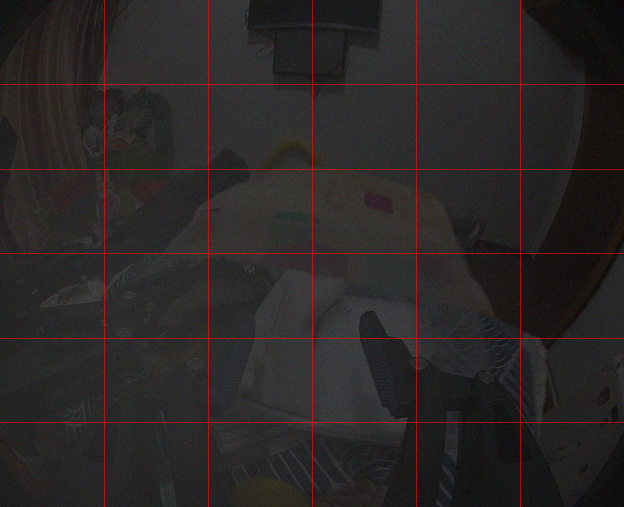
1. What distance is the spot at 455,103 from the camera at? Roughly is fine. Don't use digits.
one hundred one centimetres
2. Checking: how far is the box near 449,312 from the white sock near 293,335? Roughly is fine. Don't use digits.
twelve centimetres
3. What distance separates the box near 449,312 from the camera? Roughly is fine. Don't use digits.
seventeen centimetres
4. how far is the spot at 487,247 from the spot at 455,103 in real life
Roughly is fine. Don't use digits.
one hundred fourteen centimetres
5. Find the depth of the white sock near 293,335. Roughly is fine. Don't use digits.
fifteen centimetres
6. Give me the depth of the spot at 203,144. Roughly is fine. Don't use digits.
one hundred forty-three centimetres
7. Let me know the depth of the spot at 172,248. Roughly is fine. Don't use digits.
twenty centimetres
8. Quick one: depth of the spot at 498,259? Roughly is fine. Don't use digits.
one hundred forty-eight centimetres
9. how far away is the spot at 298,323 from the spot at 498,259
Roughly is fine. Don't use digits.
two hundred five centimetres
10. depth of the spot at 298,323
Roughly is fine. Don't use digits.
fifteen centimetres
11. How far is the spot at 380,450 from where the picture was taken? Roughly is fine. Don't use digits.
thirteen centimetres
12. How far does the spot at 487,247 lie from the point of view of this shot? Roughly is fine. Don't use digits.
one hundred fifty-four centimetres
